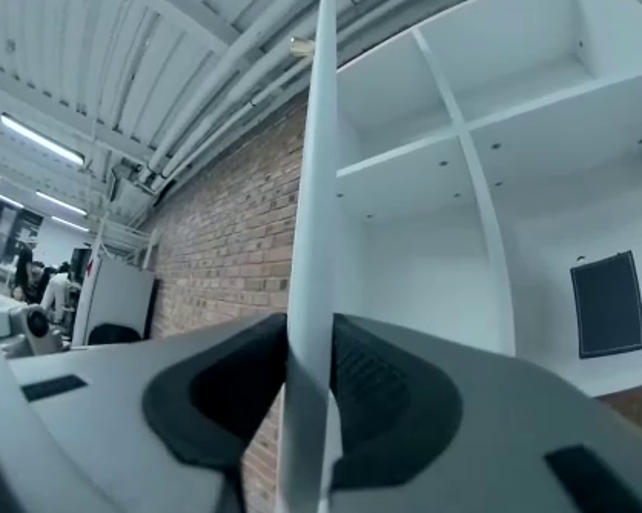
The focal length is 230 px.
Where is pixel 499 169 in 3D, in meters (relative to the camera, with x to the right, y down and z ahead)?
(0.305, -0.132, 0.318)

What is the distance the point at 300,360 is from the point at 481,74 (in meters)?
0.689

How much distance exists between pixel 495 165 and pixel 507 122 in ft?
0.326

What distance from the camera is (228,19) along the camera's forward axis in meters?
0.888

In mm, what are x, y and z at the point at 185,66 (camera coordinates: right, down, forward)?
(-1035, -1371, 1203)

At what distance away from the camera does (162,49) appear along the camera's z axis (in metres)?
1.032

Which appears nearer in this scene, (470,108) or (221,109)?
(470,108)

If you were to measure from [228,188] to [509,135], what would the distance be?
1476mm

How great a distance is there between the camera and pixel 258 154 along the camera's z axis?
1.242 metres

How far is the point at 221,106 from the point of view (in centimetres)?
119.7

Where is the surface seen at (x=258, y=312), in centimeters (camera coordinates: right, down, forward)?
(-24.3, 22.7, 91.5)

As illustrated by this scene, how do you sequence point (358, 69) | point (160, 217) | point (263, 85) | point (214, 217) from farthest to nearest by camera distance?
point (160, 217), point (214, 217), point (263, 85), point (358, 69)

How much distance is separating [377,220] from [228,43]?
1.366m

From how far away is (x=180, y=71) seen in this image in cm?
123.5

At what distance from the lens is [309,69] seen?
41.09 inches

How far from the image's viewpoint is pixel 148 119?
1710 mm

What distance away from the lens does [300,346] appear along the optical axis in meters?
0.105

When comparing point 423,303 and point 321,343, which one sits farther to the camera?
point 423,303

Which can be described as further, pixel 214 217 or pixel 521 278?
pixel 214 217

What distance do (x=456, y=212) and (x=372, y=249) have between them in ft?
0.703

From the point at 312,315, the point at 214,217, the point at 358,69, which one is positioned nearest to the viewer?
the point at 312,315

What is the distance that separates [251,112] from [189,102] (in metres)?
0.422

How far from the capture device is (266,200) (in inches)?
41.89
